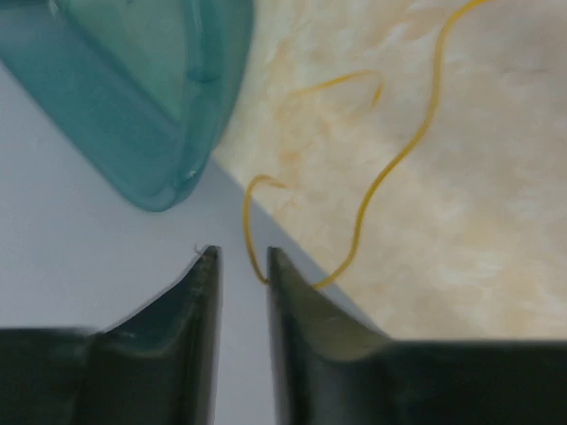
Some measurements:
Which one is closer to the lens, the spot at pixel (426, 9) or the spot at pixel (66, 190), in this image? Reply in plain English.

the spot at pixel (426, 9)

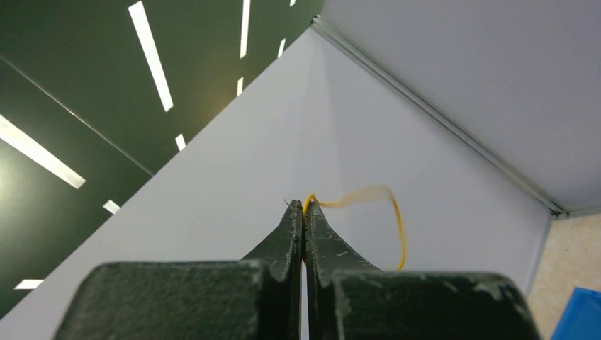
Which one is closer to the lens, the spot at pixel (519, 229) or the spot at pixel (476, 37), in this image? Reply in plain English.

the spot at pixel (476, 37)

